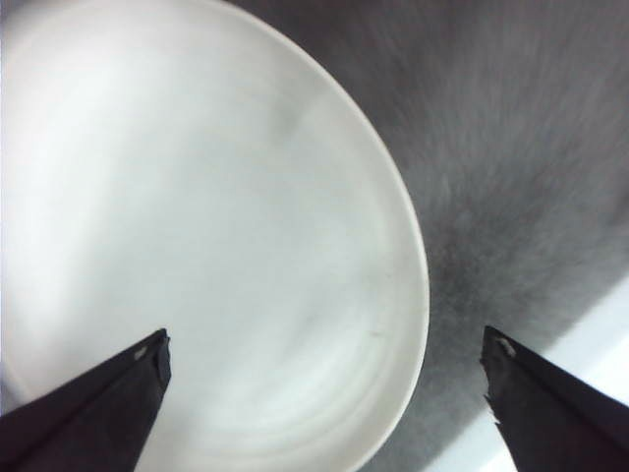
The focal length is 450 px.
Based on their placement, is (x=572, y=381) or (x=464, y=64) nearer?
(x=572, y=381)

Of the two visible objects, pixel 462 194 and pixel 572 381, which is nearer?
pixel 572 381

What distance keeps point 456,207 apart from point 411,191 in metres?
0.017

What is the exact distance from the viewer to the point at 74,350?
0.216 meters

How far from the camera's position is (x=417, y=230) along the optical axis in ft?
0.476

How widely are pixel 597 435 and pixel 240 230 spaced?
0.447ft

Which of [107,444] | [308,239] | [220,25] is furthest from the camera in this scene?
[308,239]

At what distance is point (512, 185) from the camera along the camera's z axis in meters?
0.150

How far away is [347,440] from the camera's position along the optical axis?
177mm

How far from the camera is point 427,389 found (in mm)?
180

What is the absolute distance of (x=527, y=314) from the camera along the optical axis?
0.529 ft

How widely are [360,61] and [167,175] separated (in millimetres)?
90

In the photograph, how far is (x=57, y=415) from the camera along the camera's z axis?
0.263 feet

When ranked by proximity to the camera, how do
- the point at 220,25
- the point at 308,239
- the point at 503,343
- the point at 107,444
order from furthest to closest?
the point at 308,239
the point at 220,25
the point at 503,343
the point at 107,444

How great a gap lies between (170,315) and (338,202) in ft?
0.315

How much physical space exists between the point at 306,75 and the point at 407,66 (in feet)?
0.113

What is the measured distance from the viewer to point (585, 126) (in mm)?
140

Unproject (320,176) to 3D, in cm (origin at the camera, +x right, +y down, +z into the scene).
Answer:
(-0.2, -2.1, 16.1)

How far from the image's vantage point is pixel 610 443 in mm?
74

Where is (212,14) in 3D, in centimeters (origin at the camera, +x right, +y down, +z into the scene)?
(-3.5, -6.9, 13.9)

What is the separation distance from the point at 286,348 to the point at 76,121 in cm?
12.8

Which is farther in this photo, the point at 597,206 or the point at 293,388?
the point at 293,388

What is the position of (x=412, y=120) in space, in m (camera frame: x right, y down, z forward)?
(0.029, -0.039, 0.152)
